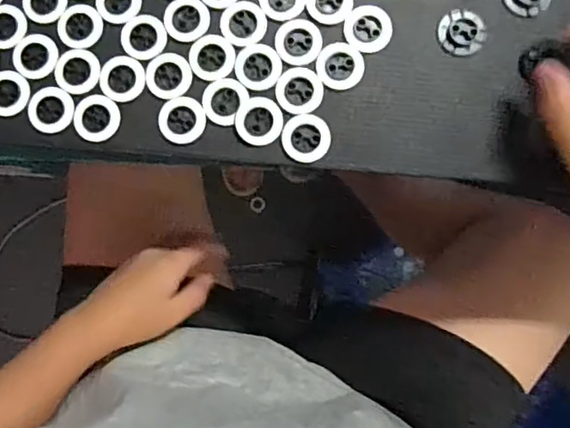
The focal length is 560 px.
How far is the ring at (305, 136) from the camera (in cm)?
33.4
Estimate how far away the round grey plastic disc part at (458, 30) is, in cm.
33.9
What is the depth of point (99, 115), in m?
0.344
